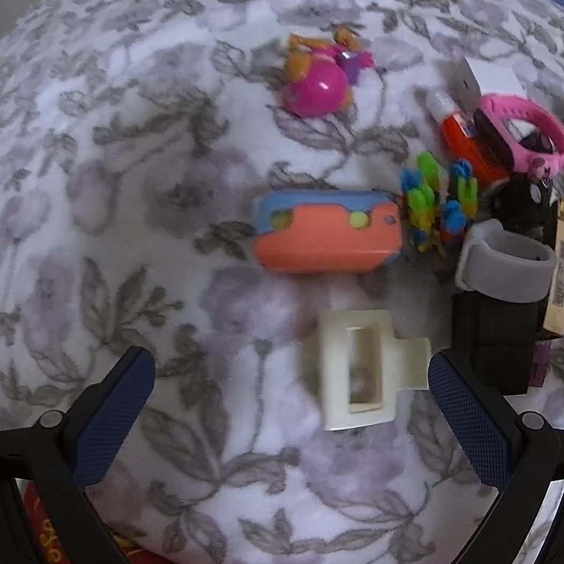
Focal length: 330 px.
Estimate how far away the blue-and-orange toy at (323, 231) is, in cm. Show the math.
True size ≈ 6.8 cm
Opposite edges: (257, 231), (401, 231)
Size in pixels = 401 − 257 = 144 px
Distance from the camera = focal length × true size ÷ size in pixels = 330 × 6.8 ÷ 144 = 15.6 cm
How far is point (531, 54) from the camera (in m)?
0.205
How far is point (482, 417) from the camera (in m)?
0.067
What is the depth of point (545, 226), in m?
0.149
